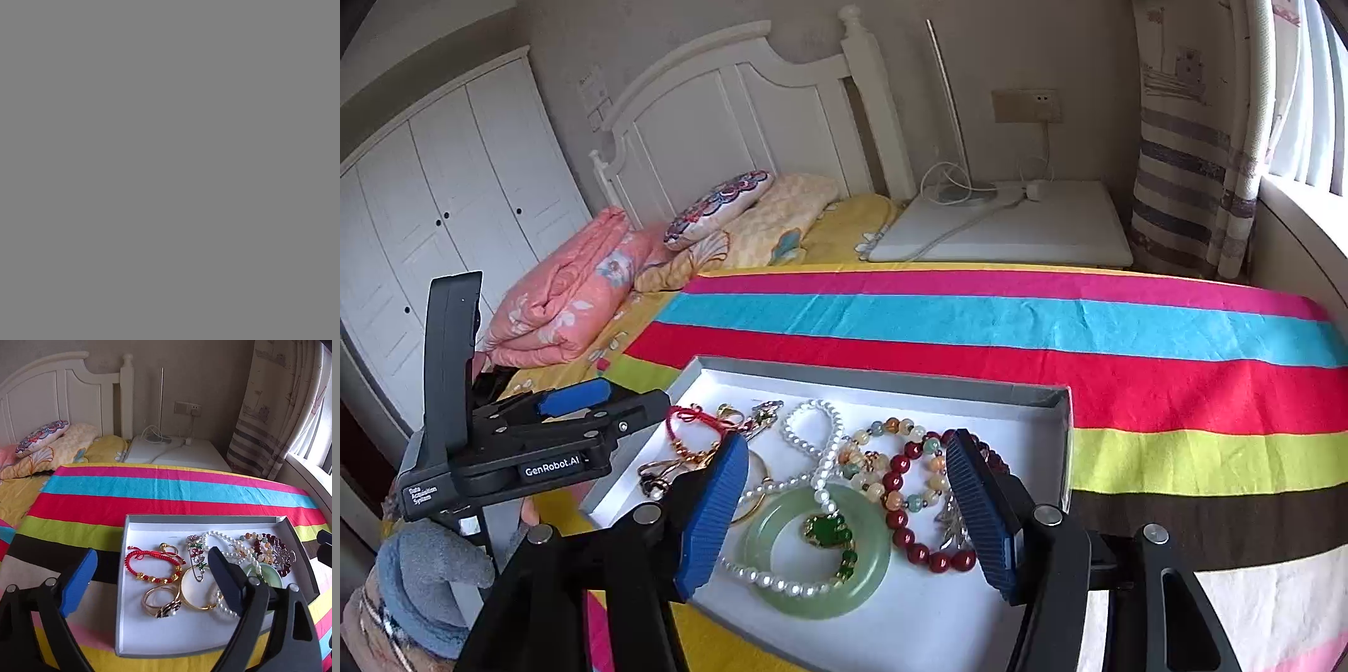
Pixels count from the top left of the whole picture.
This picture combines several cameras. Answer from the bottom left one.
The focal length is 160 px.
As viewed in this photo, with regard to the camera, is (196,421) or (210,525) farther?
(196,421)

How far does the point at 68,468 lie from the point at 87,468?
60 millimetres

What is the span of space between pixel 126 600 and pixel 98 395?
3.419 ft

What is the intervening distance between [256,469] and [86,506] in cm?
80.7

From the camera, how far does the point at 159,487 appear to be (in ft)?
1.003

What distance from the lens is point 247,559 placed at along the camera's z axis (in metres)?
0.190

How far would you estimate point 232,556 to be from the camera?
0.656 ft

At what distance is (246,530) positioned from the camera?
0.790ft

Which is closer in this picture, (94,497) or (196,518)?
(196,518)

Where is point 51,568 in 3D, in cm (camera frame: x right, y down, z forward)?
(-15.1, 8.4, 15.7)

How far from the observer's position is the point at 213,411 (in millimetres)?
875

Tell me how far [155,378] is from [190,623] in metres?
1.071

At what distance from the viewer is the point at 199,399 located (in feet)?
2.692

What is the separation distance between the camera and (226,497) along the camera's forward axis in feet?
1.014

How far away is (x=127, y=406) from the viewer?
0.796 meters

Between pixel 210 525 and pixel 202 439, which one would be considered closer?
pixel 210 525

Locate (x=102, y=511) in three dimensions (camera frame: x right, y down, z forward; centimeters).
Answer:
(-10.5, 0.9, 24.5)
